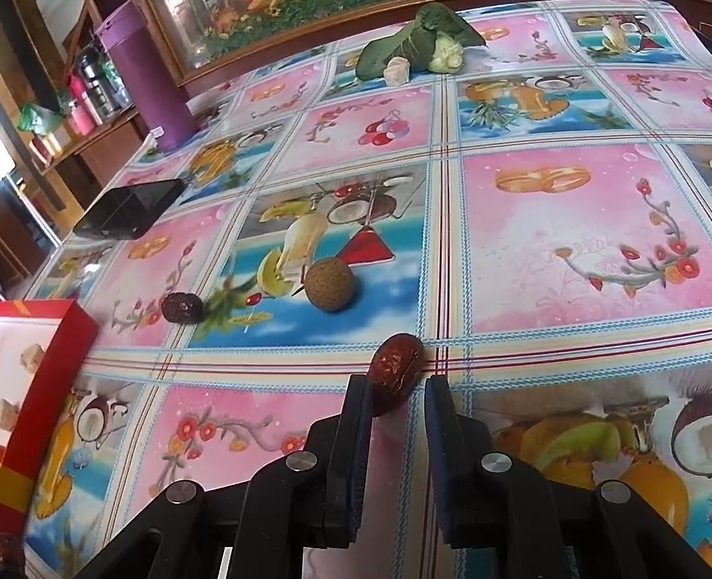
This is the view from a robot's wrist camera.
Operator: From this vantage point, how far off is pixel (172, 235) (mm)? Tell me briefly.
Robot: The depth of pixel (172, 235) is 283mm.
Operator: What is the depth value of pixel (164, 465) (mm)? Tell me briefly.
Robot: From where the picture was taken, pixel (164, 465) is about 148mm away.
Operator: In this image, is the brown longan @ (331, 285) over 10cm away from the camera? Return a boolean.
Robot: true
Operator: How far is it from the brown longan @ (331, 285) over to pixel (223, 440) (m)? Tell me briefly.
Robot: The vector from the brown longan @ (331, 285) to pixel (223, 440) has a length of 0.080m.
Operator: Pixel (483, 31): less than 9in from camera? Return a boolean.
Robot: false
